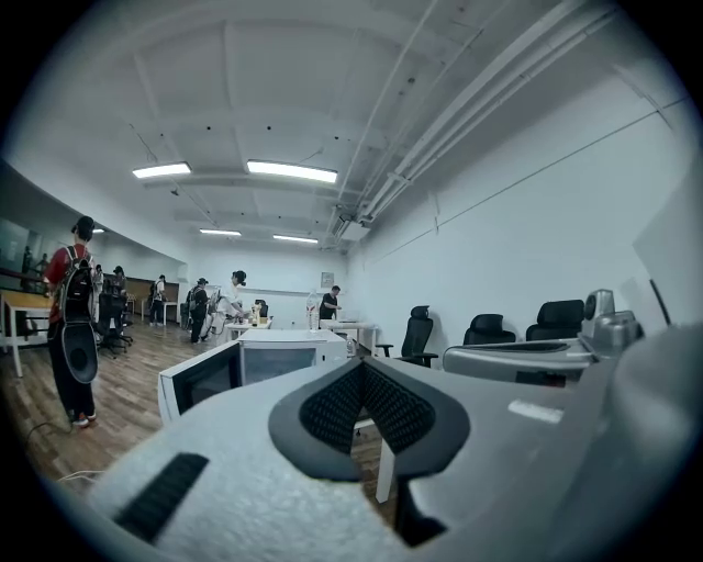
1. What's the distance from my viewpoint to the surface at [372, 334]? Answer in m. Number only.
3.70
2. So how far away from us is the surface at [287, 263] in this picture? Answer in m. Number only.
5.47
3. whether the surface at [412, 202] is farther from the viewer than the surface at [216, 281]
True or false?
False
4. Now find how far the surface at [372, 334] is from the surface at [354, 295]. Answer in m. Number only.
1.69
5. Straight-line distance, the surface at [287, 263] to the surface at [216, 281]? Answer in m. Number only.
2.47
